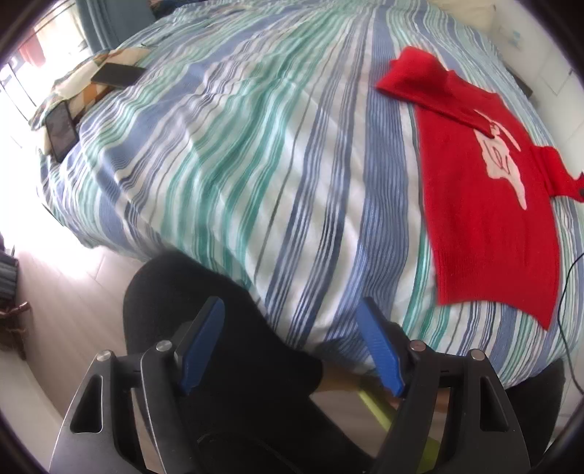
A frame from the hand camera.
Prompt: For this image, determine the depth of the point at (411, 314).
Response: Approximately 167 mm

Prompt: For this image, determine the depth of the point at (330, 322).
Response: Approximately 171 mm

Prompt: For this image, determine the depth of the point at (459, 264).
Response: Approximately 173 mm

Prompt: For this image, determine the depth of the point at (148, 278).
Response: Approximately 180 mm

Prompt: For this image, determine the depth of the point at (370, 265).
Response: Approximately 177 mm

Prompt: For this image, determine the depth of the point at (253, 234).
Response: Approximately 180 mm

